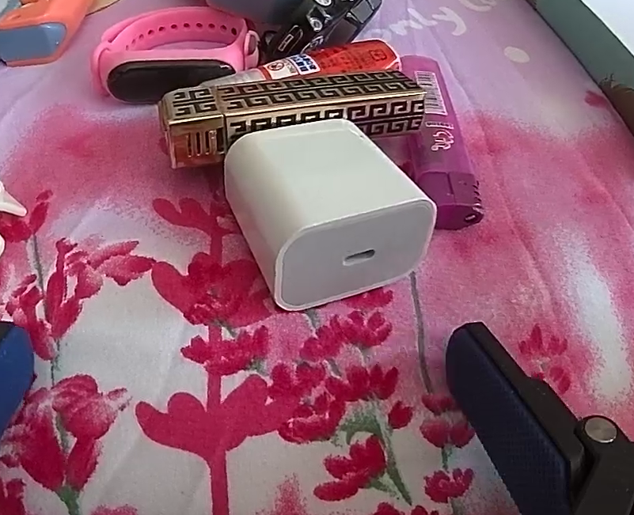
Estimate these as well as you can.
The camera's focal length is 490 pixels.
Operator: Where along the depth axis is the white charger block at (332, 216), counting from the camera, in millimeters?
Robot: About 105 millimeters
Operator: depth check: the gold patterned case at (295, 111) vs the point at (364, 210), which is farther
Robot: The gold patterned case at (295, 111)
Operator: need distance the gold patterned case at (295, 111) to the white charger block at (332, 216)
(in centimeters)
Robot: About 4.2 centimeters
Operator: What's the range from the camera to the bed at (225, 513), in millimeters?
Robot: About 89 millimeters
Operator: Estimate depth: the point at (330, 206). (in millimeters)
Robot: About 106 millimeters
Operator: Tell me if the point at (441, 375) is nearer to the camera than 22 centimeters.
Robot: Yes
